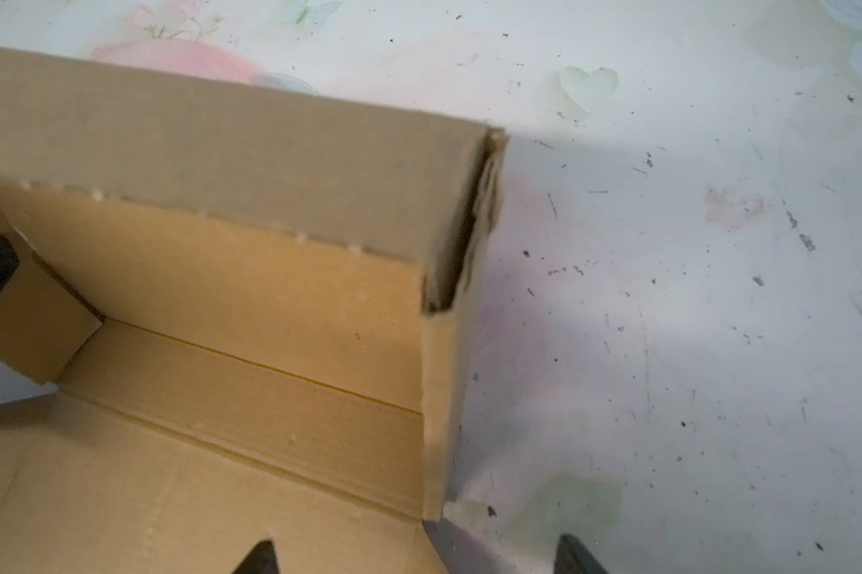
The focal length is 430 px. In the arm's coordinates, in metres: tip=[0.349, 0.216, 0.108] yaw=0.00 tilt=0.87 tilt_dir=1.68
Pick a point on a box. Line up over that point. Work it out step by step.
Box: pixel (210, 295)
Spot straight below the gripper: (433, 536)
Error right in the picture ≈ -0.088 m
Error up in the picture ≈ 0.086 m
Picture right, in the arm's axes = (cos(yaw), sin(yaw)) = (cos(0.00), sin(0.00)) = (1.000, 0.000)
Picture up, in the arm's axes = (-sin(yaw), cos(yaw)) = (0.000, 1.000)
Move = error right · picture right + error up · picture up = -0.088 · (1.000, 0.000) + 0.086 · (0.000, 1.000) = (-0.088, 0.086) m
Goal = tip + move = (0.349, 0.216) + (-0.088, 0.086) = (0.261, 0.302) m
Length of the move = √((-0.088)² + 0.086²) = 0.123 m
Lined up already (within 0.02 m)? 0.123 ≥ 0.02, so no
